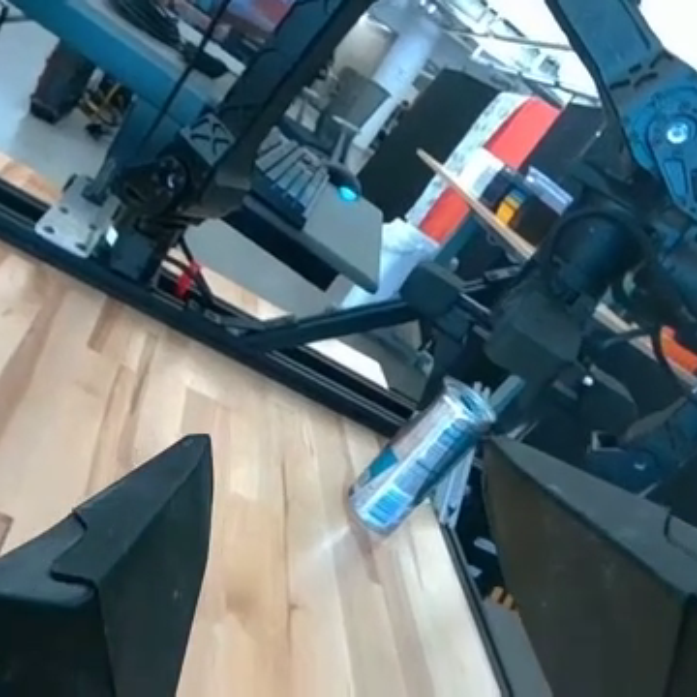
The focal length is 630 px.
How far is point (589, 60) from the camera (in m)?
0.41
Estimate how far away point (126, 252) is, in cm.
56.2
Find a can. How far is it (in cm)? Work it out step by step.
Position in the image: (442, 432)
Edge pixels: (361, 521), (480, 393)
Size in pixels = √((480 − 361)² + (521 − 393)²) = 175 px
Real size ≈ 14.5 cm
Distance from the camera = focal length × real size / size in pixels = 630 × 14.5 / 175 = 52.2 cm
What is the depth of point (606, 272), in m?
0.42
